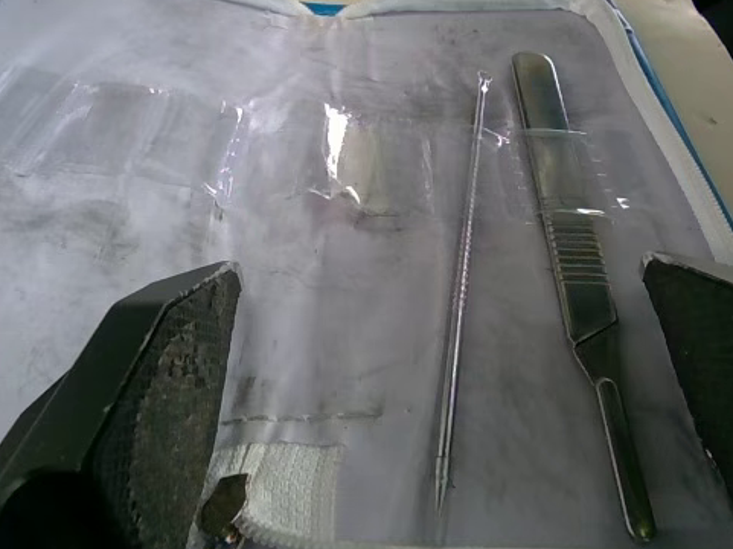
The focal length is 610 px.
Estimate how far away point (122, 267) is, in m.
0.106
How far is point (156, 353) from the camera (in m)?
0.068
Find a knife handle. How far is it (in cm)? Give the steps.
Pixel: (637, 514)
Opposite edges: (604, 378), (645, 542)
Apparent span = √((645 - 604)² + (542 - 378)²) = 169 px
True span ≈ 2.3 cm
Depth = focal length × true span / apparent span = 610 × 2.3 / 169 = 8.3 cm
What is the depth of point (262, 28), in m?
0.172
